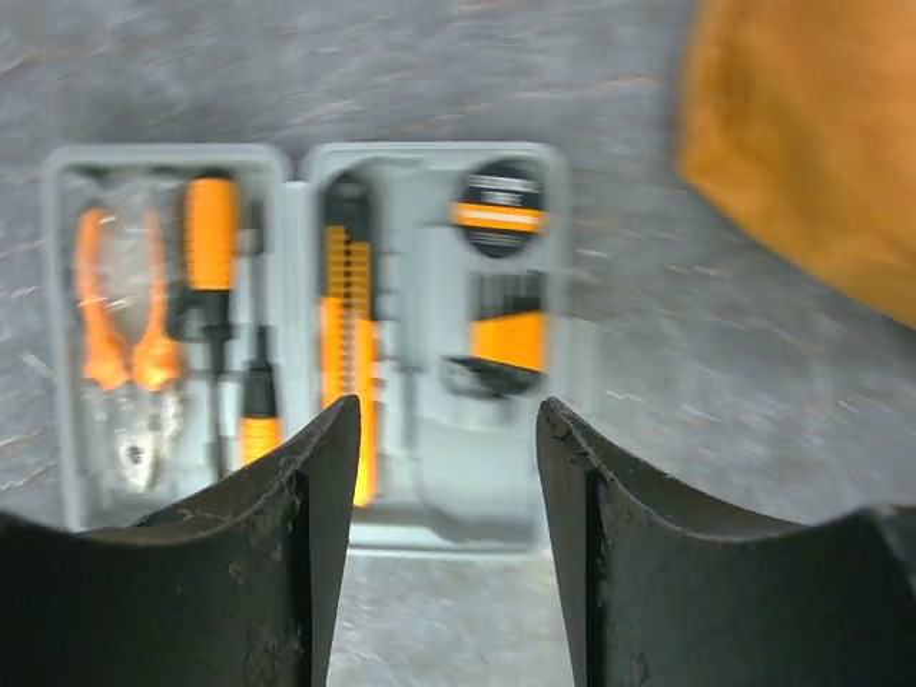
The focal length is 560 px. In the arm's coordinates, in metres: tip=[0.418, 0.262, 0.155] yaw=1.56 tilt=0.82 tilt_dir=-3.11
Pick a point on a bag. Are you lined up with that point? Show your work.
Bag: pixel (817, 143)
Going straight down, the gripper lands at: (461, 364)
Gap right in the picture ~ 0.138 m
Gap up in the picture ~ 0.089 m
Picture right, in the arm's axes = (cos(yaw), sin(yaw)) = (cos(1.56), sin(1.56)) = (0.011, 1.000)
Picture up, in the arm's axes = (-sin(yaw), cos(yaw)) = (-1.000, 0.011)
Move = gap right * picture right + gap up * picture up = 0.138 * (0.011, 1.000) + 0.089 * (-1.000, 0.011) = (-0.087, 0.139) m
Target = tip + move = (0.418, 0.262) + (-0.087, 0.139) = (0.331, 0.401) m
Distance to move = sqrt((-0.087)**2 + 0.139**2) = 0.164 m
Lined up (within 0.02 m)? 0.164 >= 0.02, so no
